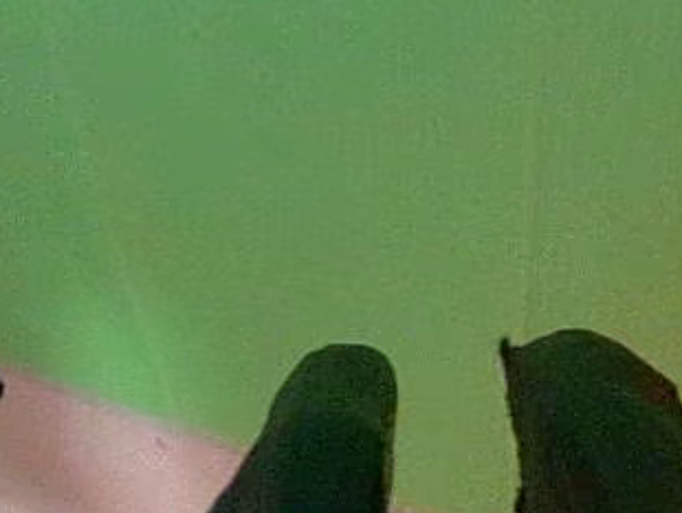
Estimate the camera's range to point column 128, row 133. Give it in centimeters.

Looks like 21.8 centimeters.

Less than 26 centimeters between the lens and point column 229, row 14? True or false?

true

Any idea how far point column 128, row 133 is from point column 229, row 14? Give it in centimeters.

Roughly 5.0 centimeters in a straight line.

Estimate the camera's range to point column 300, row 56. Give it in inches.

7.1 inches.

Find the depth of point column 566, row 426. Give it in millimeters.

75 millimeters or so.

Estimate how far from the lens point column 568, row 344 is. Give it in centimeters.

Maybe 8.8 centimeters.

